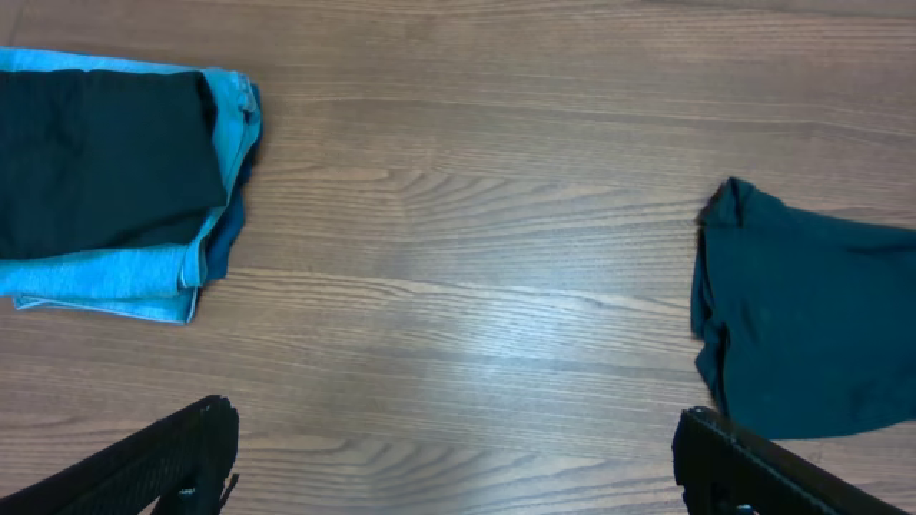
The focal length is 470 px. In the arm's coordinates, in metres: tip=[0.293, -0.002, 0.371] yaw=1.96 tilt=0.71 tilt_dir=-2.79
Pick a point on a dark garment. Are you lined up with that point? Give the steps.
Dark garment: at (112, 183)
Going straight down, the gripper lands at: (445, 386)
Offset right in the picture ~ -0.290 m
Offset up in the picture ~ 0.169 m
Picture right, in the arm's axes = (cos(yaw), sin(yaw)) = (cos(1.96), sin(1.96)) = (-0.379, 0.925)
Picture up, in the arm's axes = (-sin(yaw), cos(yaw)) = (-0.925, -0.379)
Move = offset right * picture right + offset up * picture up = -0.290 * (-0.379, 0.925) + 0.169 * (-0.925, -0.379) = (-0.046, -0.332) m
Target = tip + move = (0.293, -0.002) + (-0.046, -0.332) = (0.247, -0.334) m
Distance to move = sqrt((-0.046)**2 + (-0.332)**2) = 0.335 m
Lined up (within 0.02 m)? 0.335 >= 0.02, so no
